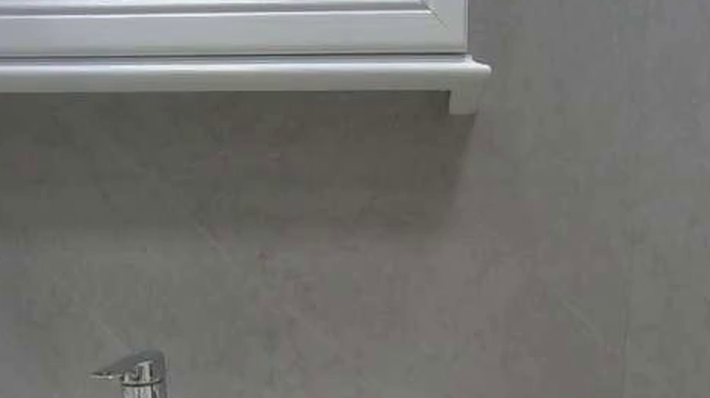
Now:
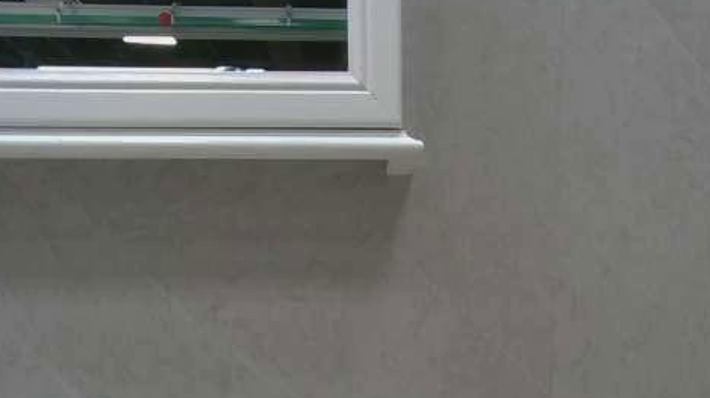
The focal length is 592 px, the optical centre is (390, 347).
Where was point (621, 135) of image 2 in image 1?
out of view
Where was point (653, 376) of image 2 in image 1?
out of view
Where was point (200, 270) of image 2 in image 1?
[249, 216]
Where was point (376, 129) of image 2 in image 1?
[438, 54]
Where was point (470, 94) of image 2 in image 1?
[544, 22]
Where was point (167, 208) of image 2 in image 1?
[216, 150]
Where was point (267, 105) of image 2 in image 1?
[320, 27]
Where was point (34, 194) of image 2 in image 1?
[83, 136]
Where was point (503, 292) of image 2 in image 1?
[574, 245]
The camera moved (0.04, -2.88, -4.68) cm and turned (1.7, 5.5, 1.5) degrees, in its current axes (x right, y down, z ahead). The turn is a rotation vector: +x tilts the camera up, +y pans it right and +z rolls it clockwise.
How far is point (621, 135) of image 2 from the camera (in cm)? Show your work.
Same point in image 1: out of view, so can't triangulate
Estimated depth ≈ 65.3 cm
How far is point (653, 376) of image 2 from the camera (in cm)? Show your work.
Same point in image 1: out of view, so can't triangulate
Estimated depth ≈ 69.3 cm
